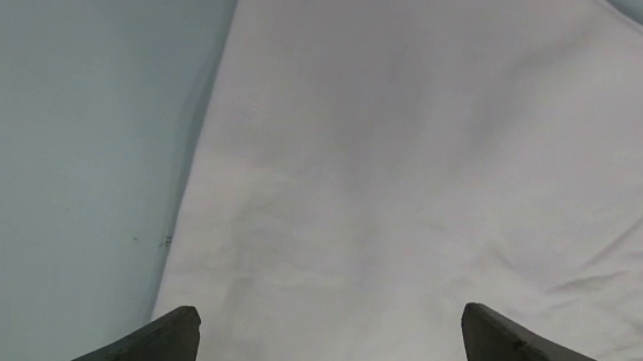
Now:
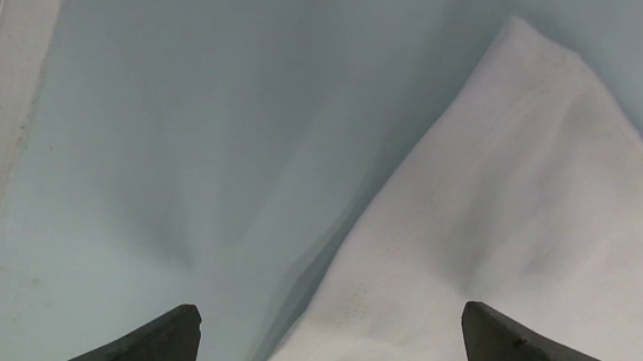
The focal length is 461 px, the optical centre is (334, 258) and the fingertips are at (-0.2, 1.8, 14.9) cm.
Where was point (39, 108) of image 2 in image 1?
out of view
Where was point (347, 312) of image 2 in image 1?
[240, 138]
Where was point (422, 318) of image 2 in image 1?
[311, 140]
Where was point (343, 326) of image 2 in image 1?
[240, 155]
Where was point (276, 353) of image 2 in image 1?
[186, 193]
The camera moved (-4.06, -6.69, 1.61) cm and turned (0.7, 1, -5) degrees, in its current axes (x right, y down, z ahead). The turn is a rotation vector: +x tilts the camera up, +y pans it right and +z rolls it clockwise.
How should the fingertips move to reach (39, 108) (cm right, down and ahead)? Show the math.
Match in image 1: out of view, so can't triangulate
Depth by eye ≈ 12.9 cm
Right of the camera ≈ -8.4 cm
Down from the camera ≈ -4.3 cm
From the fingertips = (right, down, depth) − fingertips = (-8.4, -4.3, 12.9) − (-0.2, 1.8, 14.9) = (-8.2, -6.1, -2.0) cm
Is that point where the fingertips would close? no
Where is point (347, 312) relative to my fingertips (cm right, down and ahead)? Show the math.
Match in image 1: (240, 138)
Lens distortion: small
With the camera's turn undone = (240, 138) rotated by (-0.7, -1, 5) degrees = (243, 136)
Parallax in y = 136 − 312 = -176 px
Pixels from centre = 136 − 258 = -122 px
Depth = (focal length × move down − pixels from centre × move ahead) ÷ parallax = (461 × (-6.69) − (-122) × 1.61) ÷ (-176) = (-3084.09 − (-196.42)) ÷ (-176) = -2887.67 ÷ (-176) = 16.4 cm
Right of the camera = (x − centre x) × depth ÷ focal length = (347 − 334) × 16.4 ÷ 461 = 0.5 cm
Down from the camera = (y − centre y) × depth ÷ focal length = (312 − 258) × 16.4 ÷ 461 = 1.9 cm
From the fingertips = (right, down, depth) − fingertips = (0.5, 1.9, 16.4) − (-0.2, 1.8, 14.9) = (0.7, 0.1, 1.5) cm
Is that point where the fingertips would close? maybe
